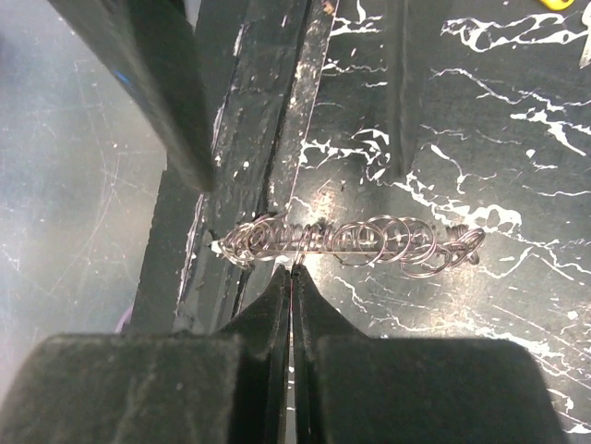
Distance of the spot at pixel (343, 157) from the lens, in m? 0.346
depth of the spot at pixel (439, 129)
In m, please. 0.322
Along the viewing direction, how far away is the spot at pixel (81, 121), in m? 0.436
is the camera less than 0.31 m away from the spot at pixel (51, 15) no
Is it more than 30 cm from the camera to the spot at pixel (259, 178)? yes
